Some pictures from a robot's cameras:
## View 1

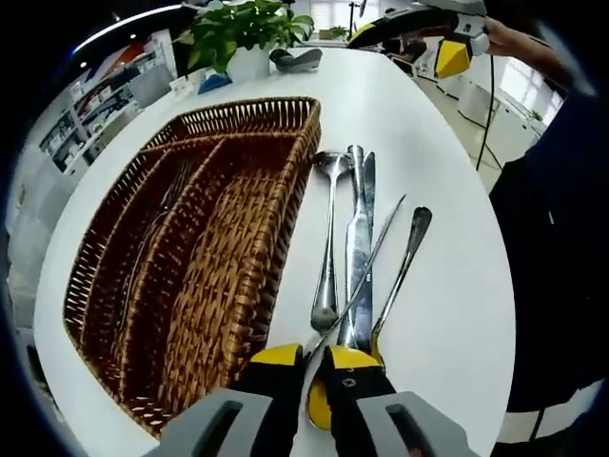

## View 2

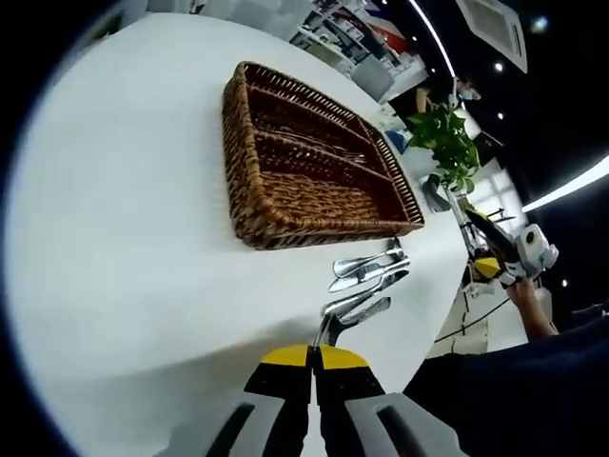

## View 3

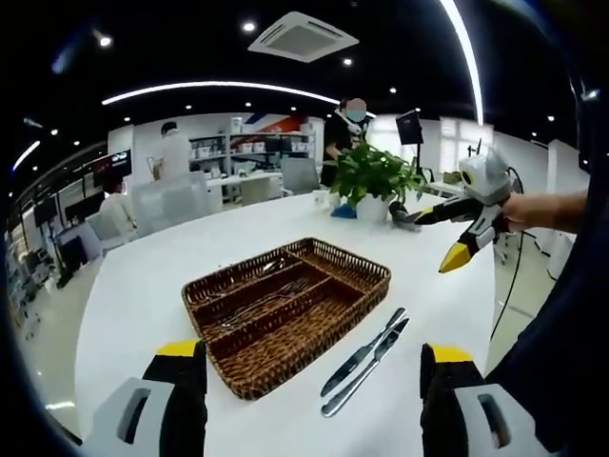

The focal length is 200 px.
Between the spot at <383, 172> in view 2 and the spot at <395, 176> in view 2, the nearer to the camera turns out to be the spot at <383, 172> in view 2.
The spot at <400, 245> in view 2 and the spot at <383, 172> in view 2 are 12.7 centimeters apart.
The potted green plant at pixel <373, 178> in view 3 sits 66.2 centimeters from the camera.
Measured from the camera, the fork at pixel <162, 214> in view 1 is 17.3 centimeters away.
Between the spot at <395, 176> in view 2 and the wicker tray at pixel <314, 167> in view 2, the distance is 25.3 centimeters.
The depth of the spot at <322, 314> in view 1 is 13.0 centimeters.
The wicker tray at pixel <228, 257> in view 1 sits 15.0 centimeters from the camera.
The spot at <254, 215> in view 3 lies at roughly 89.5 centimeters from the camera.
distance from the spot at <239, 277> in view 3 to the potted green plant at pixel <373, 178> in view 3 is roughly 54.2 centimeters
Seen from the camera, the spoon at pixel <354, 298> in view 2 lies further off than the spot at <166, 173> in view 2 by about 9.1 centimeters.
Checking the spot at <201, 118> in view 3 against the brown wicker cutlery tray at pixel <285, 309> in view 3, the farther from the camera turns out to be the spot at <201, 118> in view 3.
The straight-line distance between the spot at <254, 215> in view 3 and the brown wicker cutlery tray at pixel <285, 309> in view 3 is 67.7 centimeters.
